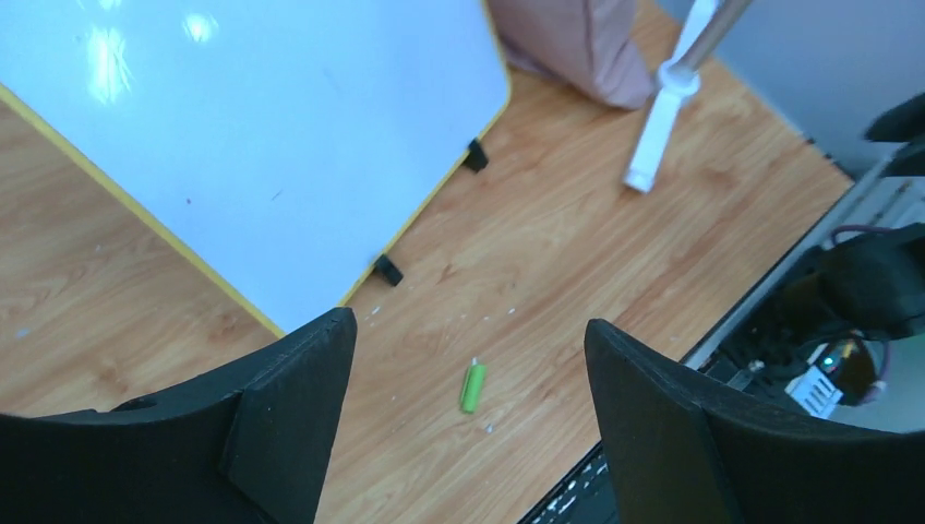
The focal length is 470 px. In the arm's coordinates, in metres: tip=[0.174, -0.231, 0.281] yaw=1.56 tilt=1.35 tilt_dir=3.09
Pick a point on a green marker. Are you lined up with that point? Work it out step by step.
Green marker: at (473, 382)
Going straight down, the gripper lands at: (415, 437)
Gap right in the picture ≈ 0.047 m
Gap up in the picture ≈ 0.046 m
Picture right, in the arm's axes = (cos(yaw), sin(yaw)) = (cos(1.56), sin(1.56)) = (0.011, 1.000)
Picture up, in the arm's axes = (-sin(yaw), cos(yaw)) = (-1.000, 0.011)
Move = gap right · picture right + gap up · picture up = 0.047 · (0.011, 1.000) + 0.046 · (-1.000, 0.011) = (-0.045, 0.048) m
New position = tip + move = (0.174, -0.231) + (-0.045, 0.048) = (0.129, -0.183) m
Distance to move = √((-0.045)² + 0.048²) = 0.066 m
Lined up (within 0.02 m)? 0.066 ≥ 0.02, so no
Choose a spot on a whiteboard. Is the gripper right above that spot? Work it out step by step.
Whiteboard: at (280, 117)
Going straight down, the gripper lands at: (415, 437)
Gap right in the picture ≈ -0.113 m
Gap up in the picture ≈ 0.181 m
Picture right, in the arm's axes = (cos(yaw), sin(yaw)) = (cos(1.56), sin(1.56)) = (0.011, 1.000)
Picture up, in the arm's axes = (-sin(yaw), cos(yaw)) = (-1.000, 0.011)
Move = gap right · picture right + gap up · picture up = -0.113 · (0.011, 1.000) + 0.181 · (-1.000, 0.011) = (-0.182, -0.111) m
New position = tip + move = (0.174, -0.231) + (-0.182, -0.111) = (-0.008, -0.342) m
Distance to move = √((-0.182)² + (-0.111)²) = 0.213 m
Lined up (within 0.02 m)? 0.213 ≥ 0.02, so no
